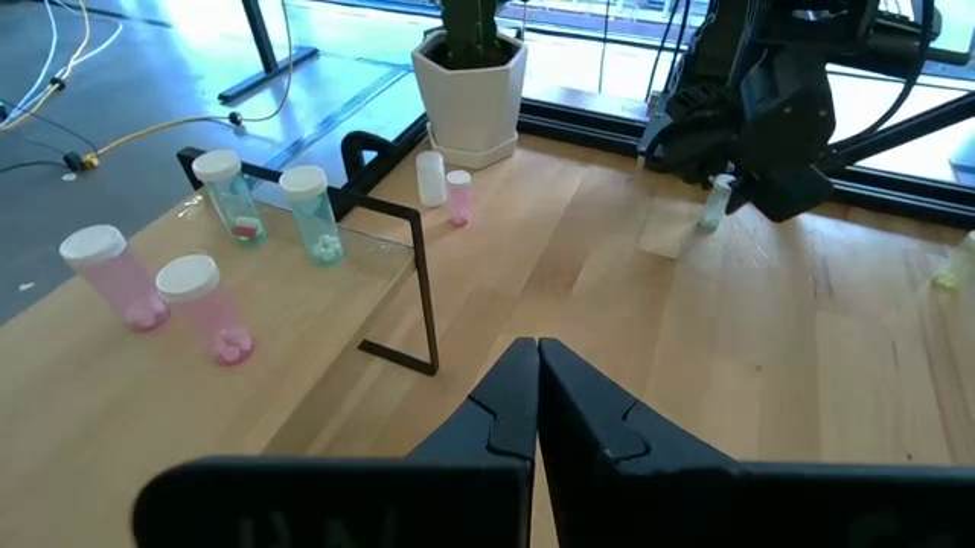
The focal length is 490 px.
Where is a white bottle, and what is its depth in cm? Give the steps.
Pixel: (431, 181)
Edge pixels: (428, 151), (434, 205)
Size in pixels = √((434 - 428)² + (205 - 151)²) = 54 px
Physical size ≈ 6.6 cm
Distance = focal length · physical size / size in pixels = 490 · 6.6 / 54 = 59.9 cm
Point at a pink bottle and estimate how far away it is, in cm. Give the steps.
Pixel: (96, 253)
Edge pixels: (78, 232), (164, 320)
Size in pixels = √((164 - 78)² + (320 - 232)²) = 123 px
Physical size ≈ 6.5 cm
Distance = focal length · physical size / size in pixels = 490 · 6.5 / 123 = 25.9 cm
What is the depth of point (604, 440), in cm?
6.3
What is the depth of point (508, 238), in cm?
57.8
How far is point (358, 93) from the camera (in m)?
2.743
